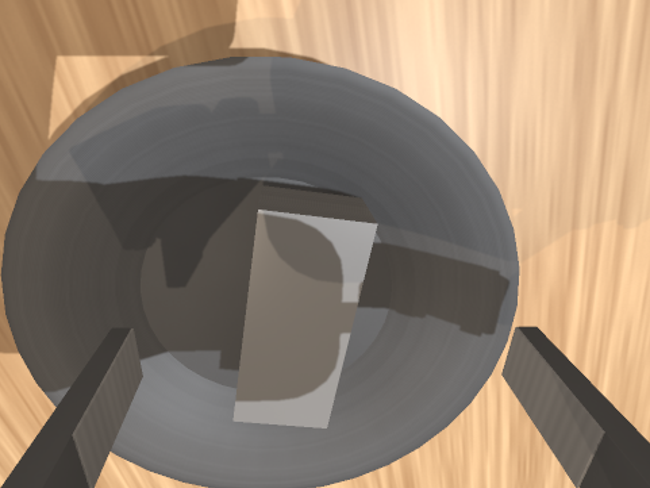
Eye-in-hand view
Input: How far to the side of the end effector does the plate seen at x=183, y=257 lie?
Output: left 4 centimetres
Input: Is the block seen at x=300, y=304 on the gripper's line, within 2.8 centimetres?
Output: yes
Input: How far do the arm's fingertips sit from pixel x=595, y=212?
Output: about 10 centimetres
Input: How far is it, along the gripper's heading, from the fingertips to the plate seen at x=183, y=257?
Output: about 3 centimetres
